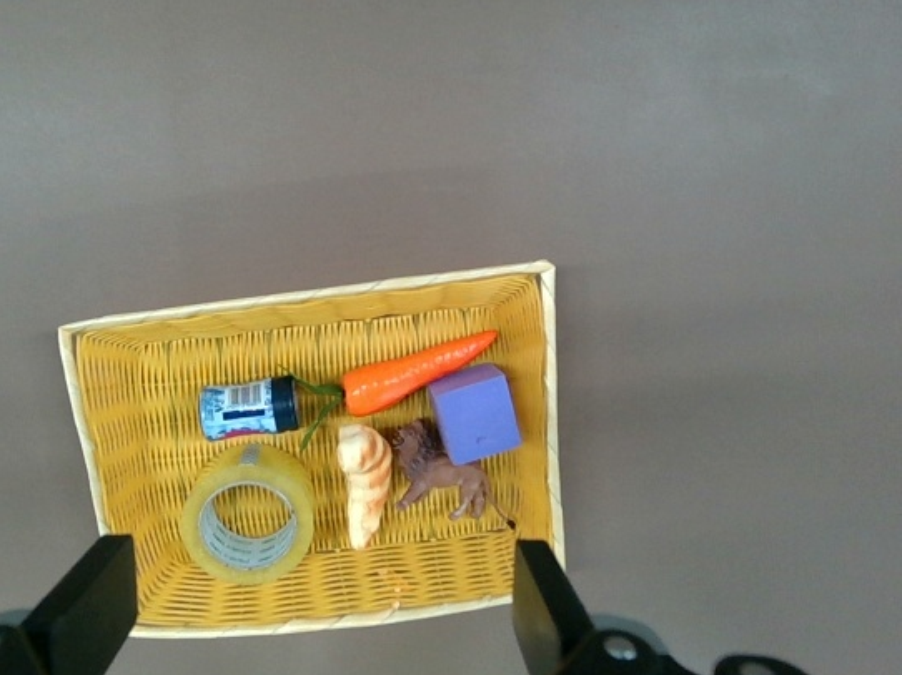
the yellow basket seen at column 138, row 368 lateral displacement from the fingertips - 190 millimeters left.
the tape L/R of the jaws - Left.
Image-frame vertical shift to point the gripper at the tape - Down.
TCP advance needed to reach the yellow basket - 399 millimeters.
